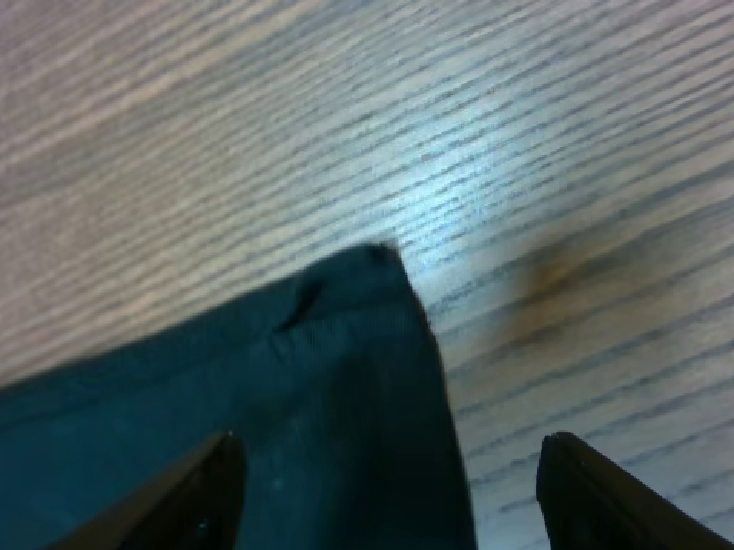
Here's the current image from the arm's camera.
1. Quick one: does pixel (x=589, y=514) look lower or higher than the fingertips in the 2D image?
lower
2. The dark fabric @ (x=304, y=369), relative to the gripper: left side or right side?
left
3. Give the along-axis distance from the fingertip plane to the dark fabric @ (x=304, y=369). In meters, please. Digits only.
0.056
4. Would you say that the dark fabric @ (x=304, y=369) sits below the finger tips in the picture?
no
